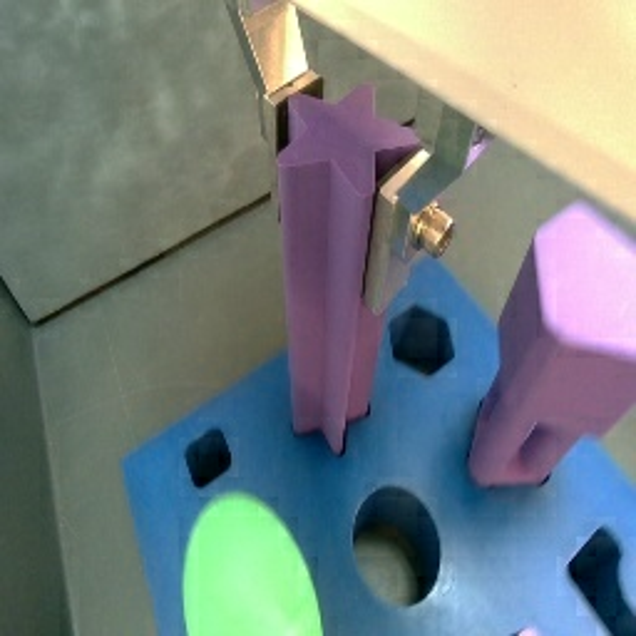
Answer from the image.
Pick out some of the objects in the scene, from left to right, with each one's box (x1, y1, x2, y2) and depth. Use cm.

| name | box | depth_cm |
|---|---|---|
| blue board with holes | [124, 261, 636, 636] | 18.7 |
| purple hexagonal prism | [278, 87, 420, 452] | 11.2 |
| purple hexagonal prism | [470, 201, 636, 487] | 12.8 |

